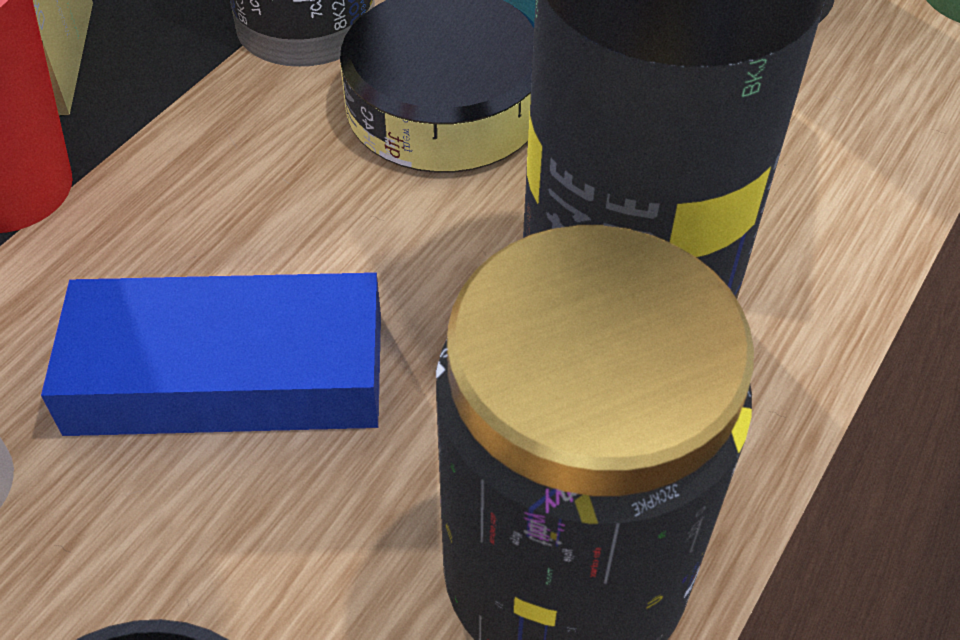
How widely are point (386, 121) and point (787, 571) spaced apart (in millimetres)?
999

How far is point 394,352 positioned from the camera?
411 millimetres

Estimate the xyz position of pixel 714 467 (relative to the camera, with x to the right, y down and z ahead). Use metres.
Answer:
(0.054, 0.034, 0.260)

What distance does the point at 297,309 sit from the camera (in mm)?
391

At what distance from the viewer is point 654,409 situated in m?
0.248

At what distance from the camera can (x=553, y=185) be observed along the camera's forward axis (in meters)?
0.334

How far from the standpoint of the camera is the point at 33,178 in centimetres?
43.1

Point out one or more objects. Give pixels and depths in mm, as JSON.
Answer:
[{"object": "block", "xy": [216, 354], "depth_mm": 379}]

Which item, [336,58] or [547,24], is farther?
[336,58]

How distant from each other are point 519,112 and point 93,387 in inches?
7.66

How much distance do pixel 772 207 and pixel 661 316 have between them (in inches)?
8.31

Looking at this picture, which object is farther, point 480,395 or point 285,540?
point 285,540

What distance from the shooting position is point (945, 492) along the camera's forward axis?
1.358 metres

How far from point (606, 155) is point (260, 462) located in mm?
160

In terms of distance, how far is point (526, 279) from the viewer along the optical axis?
0.271m

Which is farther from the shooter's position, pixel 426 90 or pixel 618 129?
pixel 426 90

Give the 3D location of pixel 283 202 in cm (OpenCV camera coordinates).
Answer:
(-7.9, -4.7, 45.6)

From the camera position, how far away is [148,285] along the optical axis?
0.397 meters
